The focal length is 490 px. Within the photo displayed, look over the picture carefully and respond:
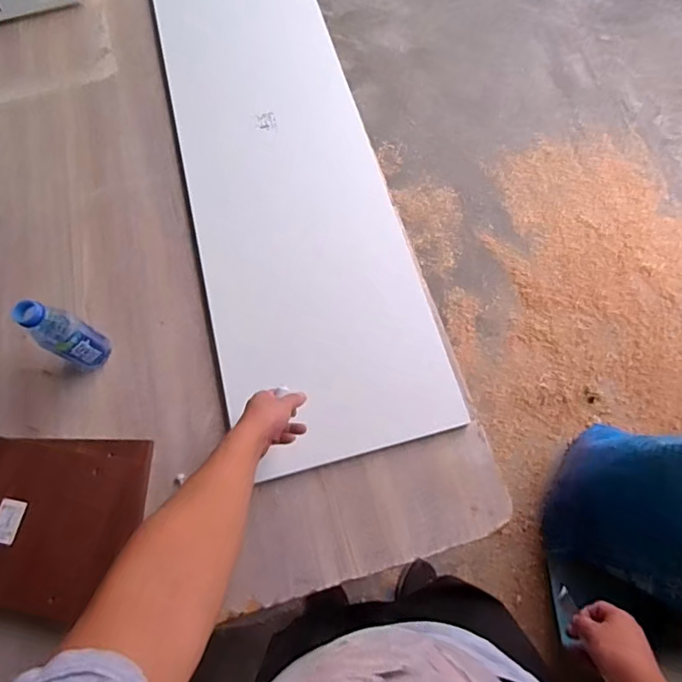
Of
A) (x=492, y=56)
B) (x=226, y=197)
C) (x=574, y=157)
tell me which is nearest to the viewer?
(x=226, y=197)

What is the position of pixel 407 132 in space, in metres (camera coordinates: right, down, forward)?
(0.266, -0.842, 1.927)

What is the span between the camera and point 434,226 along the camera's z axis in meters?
1.751

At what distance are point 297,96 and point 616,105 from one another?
5.206ft

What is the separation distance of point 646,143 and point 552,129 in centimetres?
36.4

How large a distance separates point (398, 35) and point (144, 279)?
1896 millimetres

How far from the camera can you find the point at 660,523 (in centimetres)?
112.0

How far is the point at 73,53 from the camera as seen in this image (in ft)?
3.867

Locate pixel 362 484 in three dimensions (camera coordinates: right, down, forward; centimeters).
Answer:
(3.4, 23.1, 81.1)

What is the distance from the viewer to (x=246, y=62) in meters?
1.125

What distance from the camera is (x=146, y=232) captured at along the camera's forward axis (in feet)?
3.184

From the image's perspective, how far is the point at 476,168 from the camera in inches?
73.01

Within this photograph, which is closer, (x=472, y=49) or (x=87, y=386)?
(x=87, y=386)

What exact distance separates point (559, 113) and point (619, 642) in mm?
1966

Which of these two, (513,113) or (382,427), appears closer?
(382,427)

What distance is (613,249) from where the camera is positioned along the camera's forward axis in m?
1.723

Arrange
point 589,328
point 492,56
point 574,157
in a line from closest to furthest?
point 589,328 → point 574,157 → point 492,56

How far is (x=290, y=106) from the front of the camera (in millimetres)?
1064

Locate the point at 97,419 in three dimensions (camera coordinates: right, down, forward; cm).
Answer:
(-42.2, 13.4, 85.5)

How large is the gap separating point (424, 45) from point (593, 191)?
1.035 meters

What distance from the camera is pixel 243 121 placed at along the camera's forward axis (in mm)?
1051

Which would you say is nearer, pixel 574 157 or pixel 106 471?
pixel 106 471

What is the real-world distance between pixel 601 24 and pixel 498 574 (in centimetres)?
233.0
